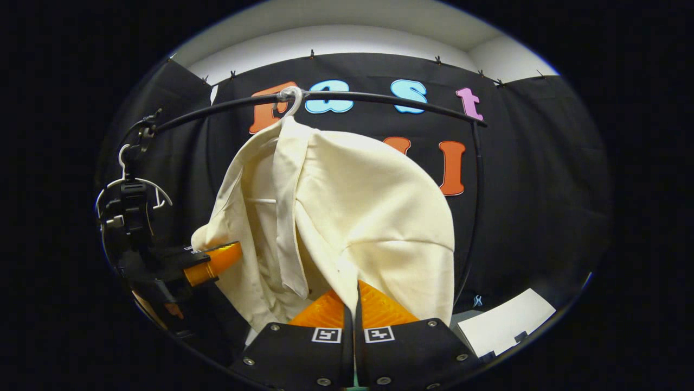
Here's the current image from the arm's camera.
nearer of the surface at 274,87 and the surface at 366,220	the surface at 366,220
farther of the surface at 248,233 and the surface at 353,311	the surface at 248,233
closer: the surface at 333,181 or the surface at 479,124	the surface at 333,181
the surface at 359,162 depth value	6.7 inches
